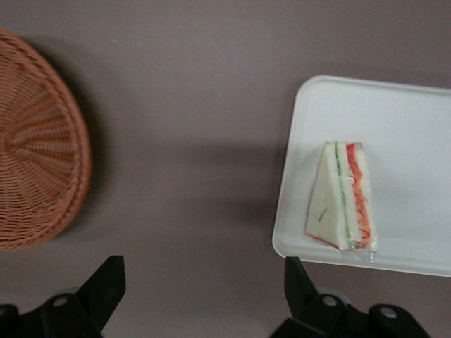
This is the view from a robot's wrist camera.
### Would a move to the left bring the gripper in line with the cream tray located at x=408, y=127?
No.

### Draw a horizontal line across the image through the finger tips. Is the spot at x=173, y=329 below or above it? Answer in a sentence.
The spot at x=173, y=329 appears below the finger tips in the image.

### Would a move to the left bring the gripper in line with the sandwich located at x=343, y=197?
No.

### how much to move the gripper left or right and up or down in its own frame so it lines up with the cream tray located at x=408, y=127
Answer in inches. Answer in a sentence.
Aligning the claw with the cream tray located at x=408, y=127 in gripper coordinates takes 10.0 in right and 3.1 in up.

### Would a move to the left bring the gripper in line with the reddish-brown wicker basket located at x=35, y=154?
Yes.

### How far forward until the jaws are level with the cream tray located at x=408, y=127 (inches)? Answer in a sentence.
The remaining forward travel before the fingers are even with the cream tray located at x=408, y=127 is 8.4 in.

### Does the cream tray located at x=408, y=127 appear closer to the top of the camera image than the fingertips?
Yes.

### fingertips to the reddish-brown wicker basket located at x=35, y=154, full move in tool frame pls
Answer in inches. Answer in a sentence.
The fingertips will meet the reddish-brown wicker basket located at x=35, y=154 after a gripper-frame move of 9.9 in left, 1.6 in up and 8.7 in forward.

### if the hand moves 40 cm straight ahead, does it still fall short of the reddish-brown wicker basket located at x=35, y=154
No.

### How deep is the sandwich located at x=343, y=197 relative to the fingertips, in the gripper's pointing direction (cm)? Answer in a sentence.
Along where the gripper points, the separation between its tips and the sandwich located at x=343, y=197 is 15.8 cm.

